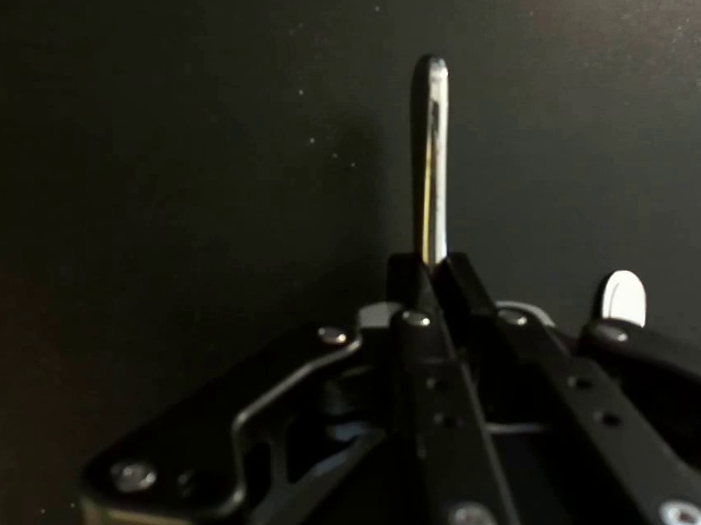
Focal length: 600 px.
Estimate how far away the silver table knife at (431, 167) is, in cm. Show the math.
Real size ≈ 5.9 cm
Endpoints: (431, 267), (433, 58)
Apparent size = √((433 - 431)² + (267 - 58)²) = 209 px
Distance from the camera = focal length × real size / apparent size = 600 × 5.9 / 209 = 16.9 cm
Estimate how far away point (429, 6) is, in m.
0.202
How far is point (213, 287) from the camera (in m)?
0.179
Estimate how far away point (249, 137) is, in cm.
18.5
